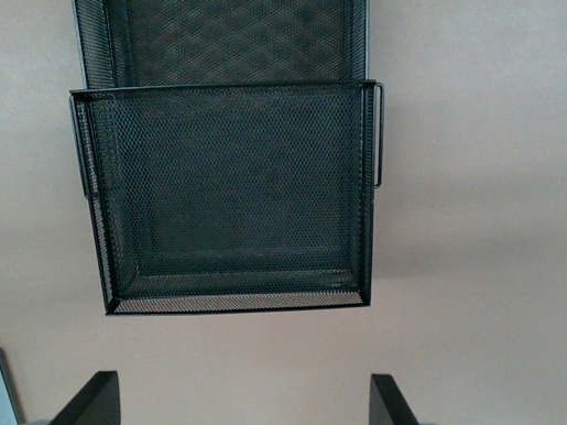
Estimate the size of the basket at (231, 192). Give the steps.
True span: about 24.9 cm
Opposite edges: (90, 201), (373, 194)
Span in pixels = sqrt((373 - 90)^2 + (201 - 194)^2) = 283 px
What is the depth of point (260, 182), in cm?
49.1
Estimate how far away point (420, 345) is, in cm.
57.9
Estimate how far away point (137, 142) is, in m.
0.434
